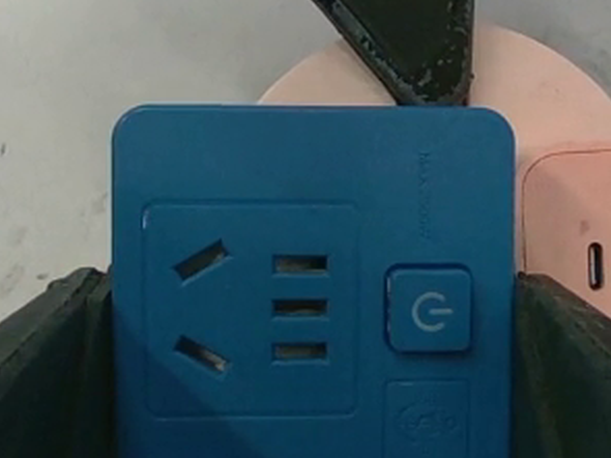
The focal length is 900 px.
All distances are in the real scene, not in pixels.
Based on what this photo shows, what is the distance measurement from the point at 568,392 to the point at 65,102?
0.256 metres

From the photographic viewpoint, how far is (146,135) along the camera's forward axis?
0.128 m

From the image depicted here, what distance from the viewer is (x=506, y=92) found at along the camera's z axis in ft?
0.614

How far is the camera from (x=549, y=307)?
12.0cm

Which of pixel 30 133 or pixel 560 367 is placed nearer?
pixel 560 367

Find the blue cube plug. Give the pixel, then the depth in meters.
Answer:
[288, 409], 0.128 meters

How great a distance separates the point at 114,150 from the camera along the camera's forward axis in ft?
0.421

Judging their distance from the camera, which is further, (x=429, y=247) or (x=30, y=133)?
(x=30, y=133)

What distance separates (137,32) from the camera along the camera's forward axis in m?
0.332

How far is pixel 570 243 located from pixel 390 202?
0.045 m

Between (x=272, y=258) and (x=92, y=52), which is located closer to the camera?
(x=272, y=258)

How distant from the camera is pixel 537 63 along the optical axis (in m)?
0.185

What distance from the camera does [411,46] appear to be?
0.181 m

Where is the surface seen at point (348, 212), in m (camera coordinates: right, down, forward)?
(0.006, -0.003, 0.129)

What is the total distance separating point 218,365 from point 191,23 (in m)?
0.221

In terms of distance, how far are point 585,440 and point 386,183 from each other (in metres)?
0.046

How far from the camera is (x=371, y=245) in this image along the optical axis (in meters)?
0.129

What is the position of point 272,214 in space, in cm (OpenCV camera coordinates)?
(-0.5, -0.2, 12.8)
